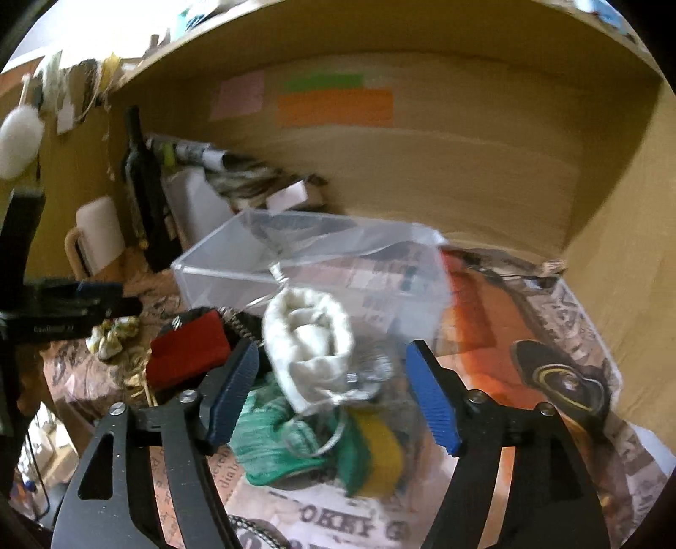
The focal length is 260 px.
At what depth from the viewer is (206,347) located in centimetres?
16.8

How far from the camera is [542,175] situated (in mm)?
268

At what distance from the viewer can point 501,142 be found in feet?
0.906

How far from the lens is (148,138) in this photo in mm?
346

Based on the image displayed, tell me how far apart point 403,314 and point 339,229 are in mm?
190

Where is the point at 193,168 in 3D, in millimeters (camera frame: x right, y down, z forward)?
(-218, -176, 344)

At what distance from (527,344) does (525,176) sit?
0.795 ft

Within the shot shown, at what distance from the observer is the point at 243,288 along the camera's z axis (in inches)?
8.39

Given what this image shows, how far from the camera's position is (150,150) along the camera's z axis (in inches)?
11.59

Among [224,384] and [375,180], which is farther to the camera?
[375,180]

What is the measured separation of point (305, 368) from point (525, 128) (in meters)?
0.407

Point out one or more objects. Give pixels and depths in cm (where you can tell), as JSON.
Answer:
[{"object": "white mug", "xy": [97, 237]}, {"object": "white cloth pouch", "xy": [313, 342], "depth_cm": 15.9}, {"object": "dark wine bottle", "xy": [144, 190], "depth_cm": 30.3}, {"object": "clear plastic box", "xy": [296, 266]}]

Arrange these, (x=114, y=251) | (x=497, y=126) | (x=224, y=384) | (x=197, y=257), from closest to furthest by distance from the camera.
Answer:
1. (x=224, y=384)
2. (x=197, y=257)
3. (x=497, y=126)
4. (x=114, y=251)

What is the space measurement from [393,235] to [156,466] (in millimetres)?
360

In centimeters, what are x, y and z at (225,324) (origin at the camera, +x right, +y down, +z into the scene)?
(-9.1, 3.8, 21.0)

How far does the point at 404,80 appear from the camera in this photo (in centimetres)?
28.5

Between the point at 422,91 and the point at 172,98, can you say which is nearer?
the point at 422,91

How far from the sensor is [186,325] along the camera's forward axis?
19.7 cm
